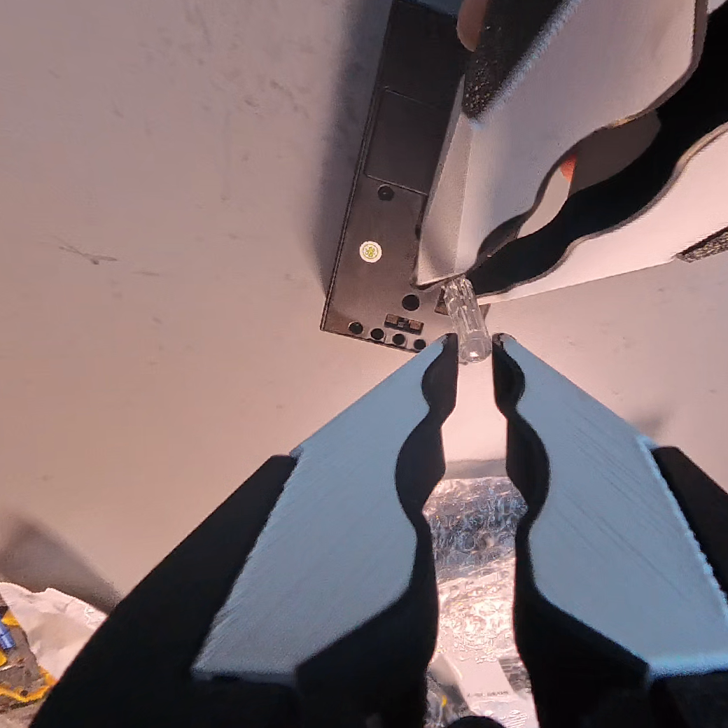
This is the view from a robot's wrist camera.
Now find how far the spot at pixel (35, 372) is from the spot at pixel (187, 607). Give it in centimeters.
21.1 cm
Is the camera closer to the spot at pixel (152, 425) than to the spot at pixel (691, 183)?
No
What depth does the camera see the spot at pixel (187, 607) at in centimeters?
7.4 cm
